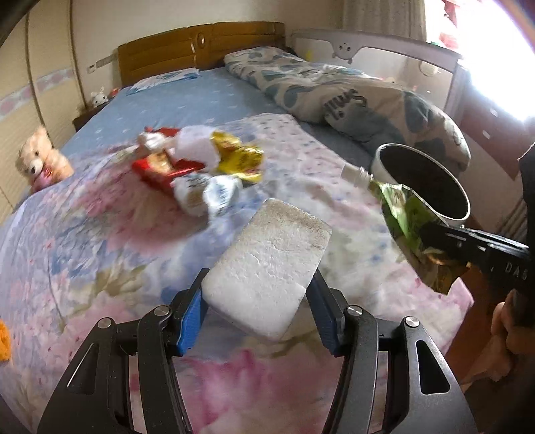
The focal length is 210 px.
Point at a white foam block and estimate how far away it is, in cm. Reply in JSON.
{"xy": [257, 285], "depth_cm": 9.6}
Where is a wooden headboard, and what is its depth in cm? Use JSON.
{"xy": [201, 47], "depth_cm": 148.4}
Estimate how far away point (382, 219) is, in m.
0.212
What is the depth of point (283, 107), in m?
0.681
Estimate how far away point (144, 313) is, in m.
0.147
